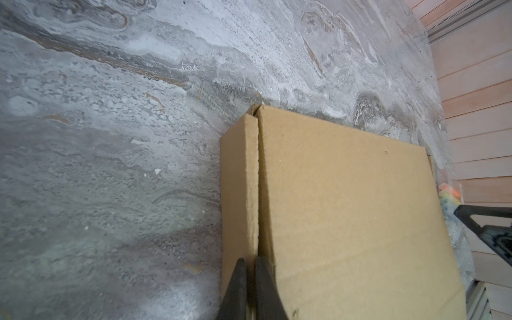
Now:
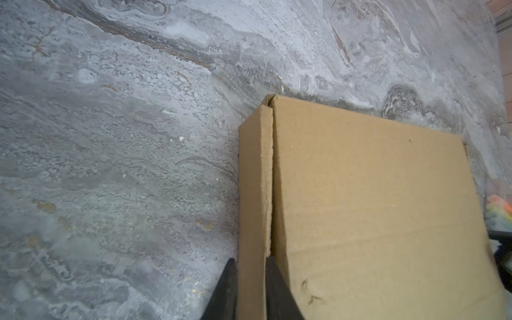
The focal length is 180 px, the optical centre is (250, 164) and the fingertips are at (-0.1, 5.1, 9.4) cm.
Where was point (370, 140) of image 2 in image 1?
[353, 152]
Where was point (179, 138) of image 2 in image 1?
[155, 171]
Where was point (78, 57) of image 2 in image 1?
[7, 82]
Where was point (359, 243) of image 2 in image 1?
[347, 260]
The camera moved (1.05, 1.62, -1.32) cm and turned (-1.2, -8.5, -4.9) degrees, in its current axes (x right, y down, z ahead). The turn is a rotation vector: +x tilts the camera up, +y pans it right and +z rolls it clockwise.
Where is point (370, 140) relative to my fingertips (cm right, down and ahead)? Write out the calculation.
Match in image 1: (353, 152)
Lens distortion: small
Without the rotation = (353, 152) rotated by (1.2, 8.5, 4.9) degrees = (393, 158)
Parallax in x = 393 - 370 = 23 px
Pixels from centre = 393 - 250 = 143 px
Depth = (focal length * move right - pixels from centre * move ahead) / parallax = (180 * 1.05 - 143 * (-1.32)) / 23 = (189 - (-188.76)) / 23 = 377.76 / 23 = 16.4 cm
Right of the camera = (x - centre x) * depth / focal length = (370 - 250) * 16.4 / 180 = 10.9 cm
Down from the camera = (y - centre y) * depth / focal length = (140 - 164) * 16.4 / 180 = -2.2 cm
From the fingertips = (right, down, depth) - fingertips = (10.9, -2.2, 16.4) - (-0.1, 5.1, 9.4) = (11.0, -7.3, 7.0) cm
Would closing now pinch that exact spot? no
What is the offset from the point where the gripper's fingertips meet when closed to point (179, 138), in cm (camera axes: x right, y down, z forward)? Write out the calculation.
Match in image 1: (155, 171)
Lens distortion: small, but non-square pixels can throw off triangulation
Depth by eye: about 14.2 cm
Right of the camera: about -5.6 cm
Down from the camera: about -1.9 cm
From the fingertips = (right, down, depth) - fingertips = (-5.6, -1.9, 14.2) - (-0.1, 5.1, 9.4) = (-5.5, -7.0, 4.8) cm
Would closing now pinch that exact spot? no
